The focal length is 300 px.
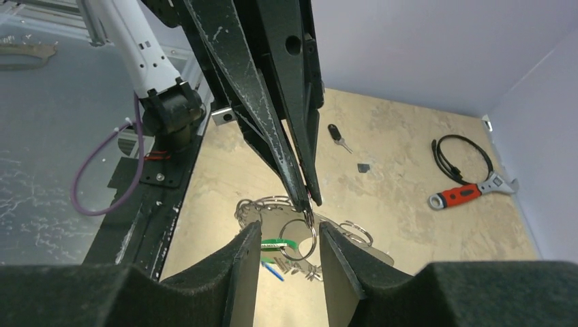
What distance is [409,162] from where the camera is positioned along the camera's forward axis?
67.7cm

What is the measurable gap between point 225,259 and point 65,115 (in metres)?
0.66

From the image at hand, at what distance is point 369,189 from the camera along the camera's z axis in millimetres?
614

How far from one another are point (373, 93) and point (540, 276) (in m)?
0.83

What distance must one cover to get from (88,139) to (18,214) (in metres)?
0.17

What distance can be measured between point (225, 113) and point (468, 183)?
64.7cm

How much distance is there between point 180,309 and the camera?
47mm

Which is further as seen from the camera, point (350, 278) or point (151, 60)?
point (151, 60)

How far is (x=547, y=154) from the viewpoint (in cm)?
64.6

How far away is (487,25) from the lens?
64.1cm

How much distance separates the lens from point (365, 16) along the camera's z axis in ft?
2.10

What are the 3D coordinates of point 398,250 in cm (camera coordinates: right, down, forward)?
(19.3, 15.4, 54.8)

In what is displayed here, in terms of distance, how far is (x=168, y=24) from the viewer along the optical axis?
273mm

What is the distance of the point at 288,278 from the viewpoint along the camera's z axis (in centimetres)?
48.6

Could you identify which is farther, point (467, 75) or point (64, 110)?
point (467, 75)

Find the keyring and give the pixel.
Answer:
(370, 238)

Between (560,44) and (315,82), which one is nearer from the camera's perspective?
(315,82)

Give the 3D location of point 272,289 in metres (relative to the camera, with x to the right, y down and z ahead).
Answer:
(-0.035, 0.195, 0.471)
